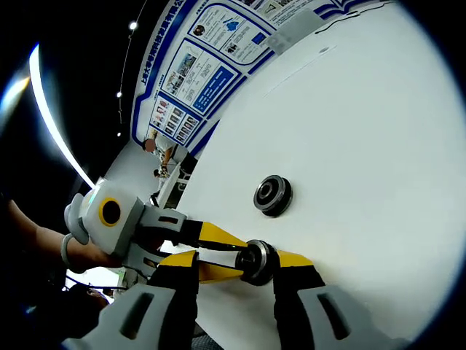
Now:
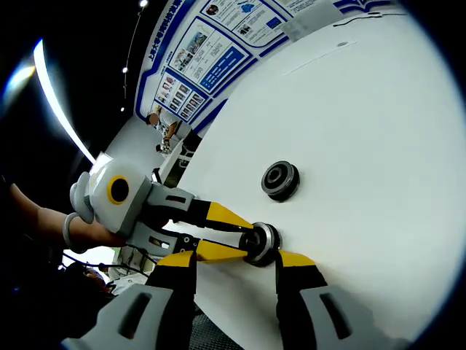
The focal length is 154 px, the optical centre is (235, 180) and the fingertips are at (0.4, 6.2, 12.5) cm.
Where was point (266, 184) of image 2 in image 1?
[258, 201]
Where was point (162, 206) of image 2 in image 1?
[155, 227]
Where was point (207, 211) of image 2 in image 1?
[200, 231]
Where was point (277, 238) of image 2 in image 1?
[272, 253]
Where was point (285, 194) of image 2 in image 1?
[278, 208]
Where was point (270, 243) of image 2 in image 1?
[265, 259]
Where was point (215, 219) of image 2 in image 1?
[207, 239]
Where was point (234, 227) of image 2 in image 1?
[227, 246]
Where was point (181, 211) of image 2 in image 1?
[174, 231]
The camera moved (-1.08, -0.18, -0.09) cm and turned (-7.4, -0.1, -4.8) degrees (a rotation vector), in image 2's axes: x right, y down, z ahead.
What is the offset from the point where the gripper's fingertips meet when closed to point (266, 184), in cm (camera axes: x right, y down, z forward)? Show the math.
Same point in image 1: (258, 201)
Lens distortion: small
Without the rotation = (258, 201) rotated by (7.4, 0.1, 4.8) degrees = (257, 183)
Shift in x = 257 - 266 = -9 px, too small to triangulate
Depth by eye ≈ 17.0 cm
Right of the camera = (x - centre x) · depth / focal length = (266 - 235) · 17.0 / 154 = 3.4 cm
Down from the camera = (y - centre y) · depth / focal length = (184 - 180) · 17.0 / 154 = 0.4 cm
Offset = (right, down, depth) - fingertips = (3.4, 0.4, 17.0) - (0.4, 6.2, 12.5) = (3.0, -5.8, 4.5) cm
Is that point where the fingertips would close? no
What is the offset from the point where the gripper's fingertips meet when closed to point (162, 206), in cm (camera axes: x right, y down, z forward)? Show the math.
Same point in image 1: (155, 227)
Lens distortion: too large to triangulate
Depth by eye ≈ 15.4 cm
Right of the camera ≈ -8.0 cm
Down from the camera ≈ 2.9 cm
Offset = (right, down, depth) - fingertips = (-8.0, 2.9, 15.4) - (0.4, 6.2, 12.5) = (-8.4, -3.3, 2.9) cm
Is that point where the fingertips would close? no
